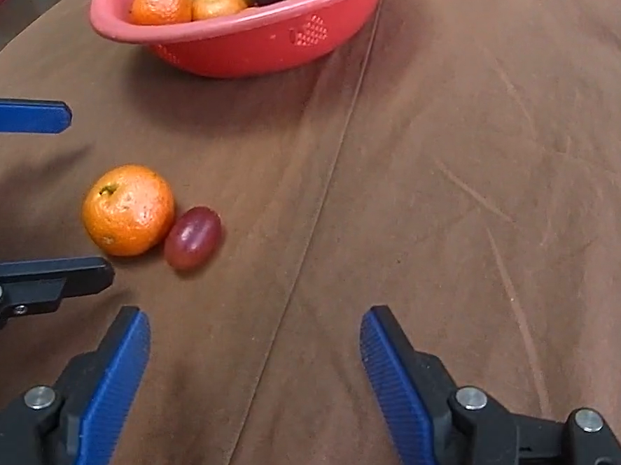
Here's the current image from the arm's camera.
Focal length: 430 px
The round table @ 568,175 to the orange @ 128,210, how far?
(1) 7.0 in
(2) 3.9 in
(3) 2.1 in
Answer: (1) 7.0 in
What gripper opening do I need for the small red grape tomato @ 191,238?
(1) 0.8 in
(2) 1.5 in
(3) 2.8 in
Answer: (1) 0.8 in
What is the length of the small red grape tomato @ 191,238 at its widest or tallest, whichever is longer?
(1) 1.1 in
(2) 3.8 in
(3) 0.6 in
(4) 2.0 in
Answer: (1) 1.1 in
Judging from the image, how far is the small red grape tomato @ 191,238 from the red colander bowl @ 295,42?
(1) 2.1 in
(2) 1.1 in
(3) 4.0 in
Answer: (3) 4.0 in
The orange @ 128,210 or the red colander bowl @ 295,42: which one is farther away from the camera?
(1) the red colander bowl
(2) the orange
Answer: (1) the red colander bowl
